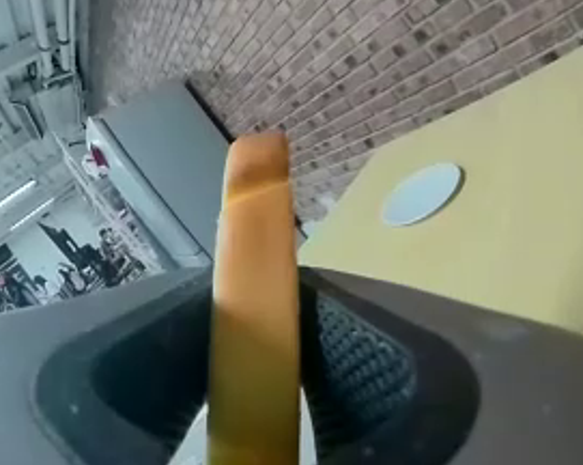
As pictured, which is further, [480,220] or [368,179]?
[368,179]

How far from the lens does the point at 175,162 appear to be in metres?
1.662

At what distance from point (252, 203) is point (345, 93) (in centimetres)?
117.3

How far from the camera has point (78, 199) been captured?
540.0cm

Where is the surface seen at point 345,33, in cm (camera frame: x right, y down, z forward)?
(19.7, -64.6, 94.3)

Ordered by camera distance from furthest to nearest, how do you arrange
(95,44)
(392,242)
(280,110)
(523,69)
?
1. (95,44)
2. (280,110)
3. (523,69)
4. (392,242)

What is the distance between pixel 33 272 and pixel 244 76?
6.007 m

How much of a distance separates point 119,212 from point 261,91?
84.45 inches

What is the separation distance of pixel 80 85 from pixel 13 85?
816 mm

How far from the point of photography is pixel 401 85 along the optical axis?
38.68 inches

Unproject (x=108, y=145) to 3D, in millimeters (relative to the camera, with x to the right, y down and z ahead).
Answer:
(-933, -397, 1470)

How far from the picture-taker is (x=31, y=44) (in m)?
2.209

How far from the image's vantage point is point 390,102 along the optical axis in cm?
106.1

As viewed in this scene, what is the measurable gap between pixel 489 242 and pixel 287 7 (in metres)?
1.045

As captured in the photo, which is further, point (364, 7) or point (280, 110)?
point (280, 110)

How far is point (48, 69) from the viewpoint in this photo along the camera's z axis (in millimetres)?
2329

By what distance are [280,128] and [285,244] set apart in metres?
1.530

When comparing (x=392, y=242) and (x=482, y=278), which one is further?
(x=392, y=242)

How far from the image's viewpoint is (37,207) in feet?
16.404

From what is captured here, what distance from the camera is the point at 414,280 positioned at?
1.439ft

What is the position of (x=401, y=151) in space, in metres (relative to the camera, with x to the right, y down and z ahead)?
(0.290, -0.197, 0.822)

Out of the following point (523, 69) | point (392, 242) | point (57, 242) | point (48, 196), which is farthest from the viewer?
point (48, 196)

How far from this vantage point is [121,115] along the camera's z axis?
1.499 metres
